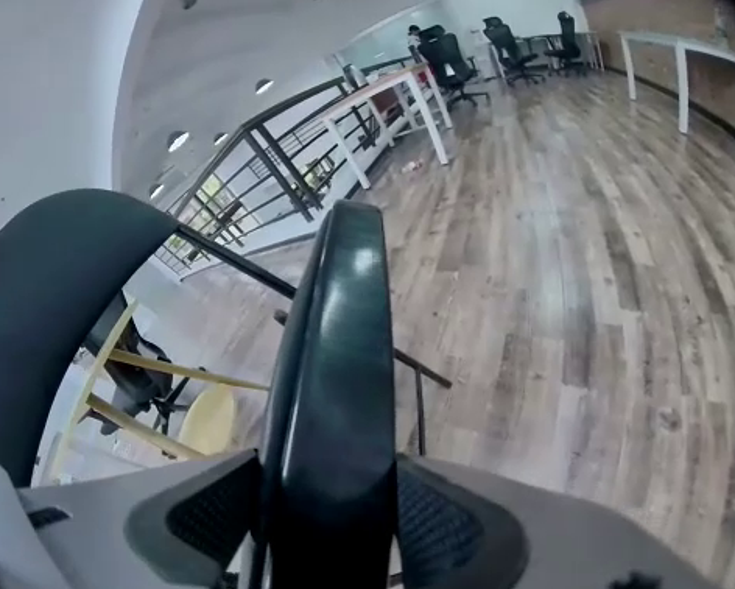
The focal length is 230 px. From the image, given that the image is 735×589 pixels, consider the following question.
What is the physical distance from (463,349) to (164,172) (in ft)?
25.346

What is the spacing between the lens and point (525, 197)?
44.26 inches

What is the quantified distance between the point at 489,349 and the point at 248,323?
1480 mm

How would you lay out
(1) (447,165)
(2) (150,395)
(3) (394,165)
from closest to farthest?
(2) (150,395)
(1) (447,165)
(3) (394,165)

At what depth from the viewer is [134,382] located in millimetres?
769

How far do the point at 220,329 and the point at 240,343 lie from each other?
1.612 feet

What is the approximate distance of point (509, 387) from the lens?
605 millimetres

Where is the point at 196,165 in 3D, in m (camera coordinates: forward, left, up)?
(5.426, 4.663, 3.955)

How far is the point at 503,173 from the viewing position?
1348 millimetres

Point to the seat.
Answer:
(330, 451)

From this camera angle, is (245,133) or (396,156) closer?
(245,133)

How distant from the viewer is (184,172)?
517.7cm

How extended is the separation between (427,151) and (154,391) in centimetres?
282.6

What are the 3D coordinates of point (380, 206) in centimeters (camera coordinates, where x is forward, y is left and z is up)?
(172.8, -10.5, 64.6)

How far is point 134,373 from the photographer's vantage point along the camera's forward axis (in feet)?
2.581

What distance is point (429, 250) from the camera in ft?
3.804

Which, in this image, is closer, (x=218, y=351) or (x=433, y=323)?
(x=433, y=323)

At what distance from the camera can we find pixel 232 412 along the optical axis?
0.604m
